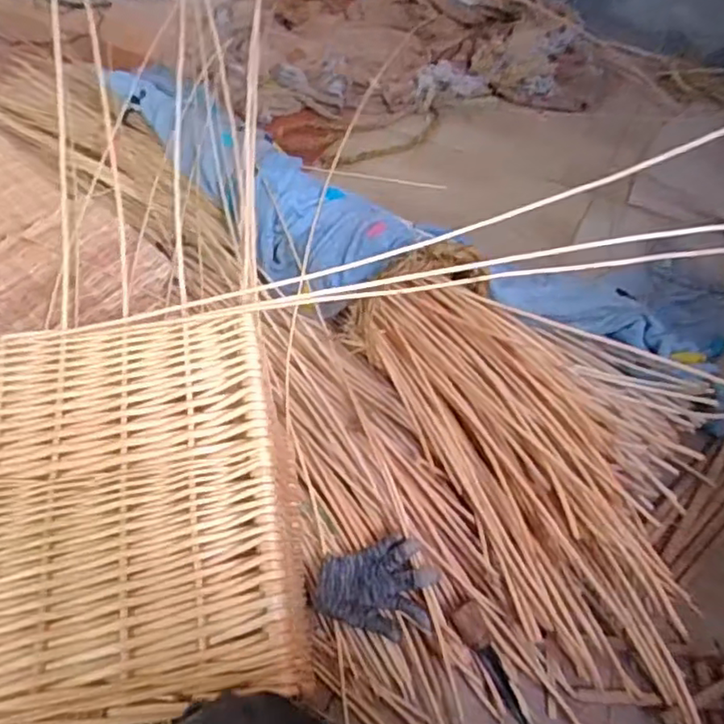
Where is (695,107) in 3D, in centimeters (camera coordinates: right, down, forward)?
(67.0, -51.1, 127.9)

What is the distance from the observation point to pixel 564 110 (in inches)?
54.59

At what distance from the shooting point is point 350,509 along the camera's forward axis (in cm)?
88.3

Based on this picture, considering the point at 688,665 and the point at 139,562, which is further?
the point at 688,665

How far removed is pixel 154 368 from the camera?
1.962ft

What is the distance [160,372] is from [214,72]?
943 mm

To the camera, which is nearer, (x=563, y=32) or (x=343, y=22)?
(x=563, y=32)

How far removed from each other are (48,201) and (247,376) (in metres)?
0.798

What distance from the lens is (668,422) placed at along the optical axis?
0.871m

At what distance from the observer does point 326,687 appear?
0.768m

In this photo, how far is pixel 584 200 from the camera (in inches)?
48.14

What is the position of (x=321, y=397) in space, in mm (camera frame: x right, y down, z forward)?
(-60, 53, 934)

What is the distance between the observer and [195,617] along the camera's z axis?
0.496 metres

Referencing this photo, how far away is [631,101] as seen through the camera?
4.555 feet

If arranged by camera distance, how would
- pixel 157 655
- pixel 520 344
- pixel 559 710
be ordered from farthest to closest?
pixel 520 344, pixel 559 710, pixel 157 655

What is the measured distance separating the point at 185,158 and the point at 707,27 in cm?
117.1

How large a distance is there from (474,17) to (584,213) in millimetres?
588

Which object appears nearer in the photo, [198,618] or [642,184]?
[198,618]

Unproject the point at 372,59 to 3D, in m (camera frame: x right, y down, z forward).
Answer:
(0.023, -0.687, 1.442)

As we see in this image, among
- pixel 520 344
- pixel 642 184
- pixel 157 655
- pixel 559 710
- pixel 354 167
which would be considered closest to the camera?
pixel 157 655

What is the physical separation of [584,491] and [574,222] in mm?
670

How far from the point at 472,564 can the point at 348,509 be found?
0.184 m

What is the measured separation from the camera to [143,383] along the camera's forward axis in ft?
1.941
